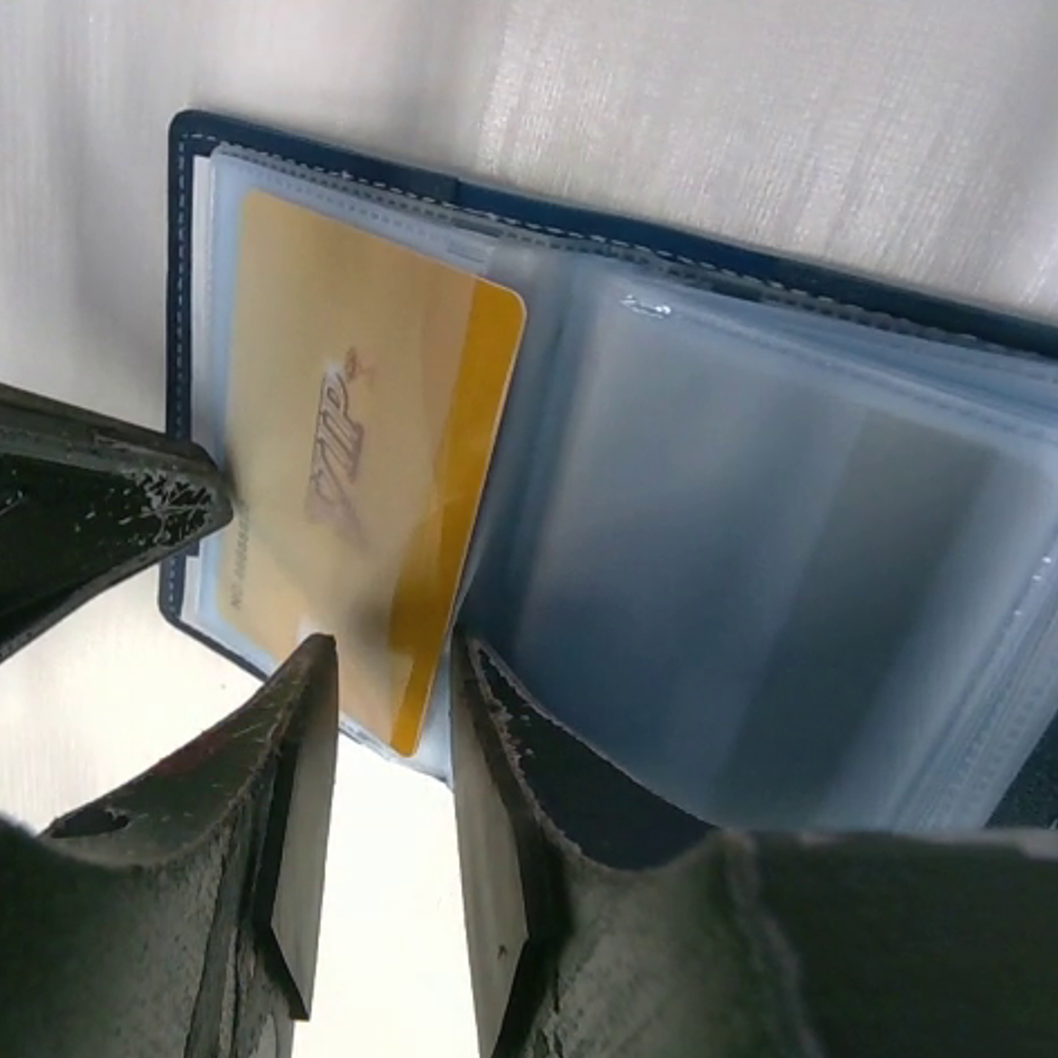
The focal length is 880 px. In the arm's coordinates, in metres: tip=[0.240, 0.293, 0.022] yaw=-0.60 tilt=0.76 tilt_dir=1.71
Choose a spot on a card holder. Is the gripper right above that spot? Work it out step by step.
Card holder: at (1012, 406)
Where the gripper would land: (394, 651)
Error right in the image ≈ 0.079 m
Error up in the image ≈ 0.051 m
Image right, in the arm's axes = (cos(yaw), sin(yaw)) = (cos(-0.60), sin(-0.60)) = (0.825, -0.565)
Image up, in the arm's axes = (-sin(yaw), cos(yaw)) = (0.565, 0.825)
Move = error right × image right + error up × image up = 0.079 × (0.825, -0.565) + 0.051 × (0.565, 0.825) = (0.094, -0.003) m
Goal = tip + move = (0.240, 0.293) + (0.094, -0.003) = (0.334, 0.290) m
Distance to move = √(0.094² + (-0.003)²) = 0.094 m
Lined up (within 0.02 m)? 0.094 ≥ 0.02, so no
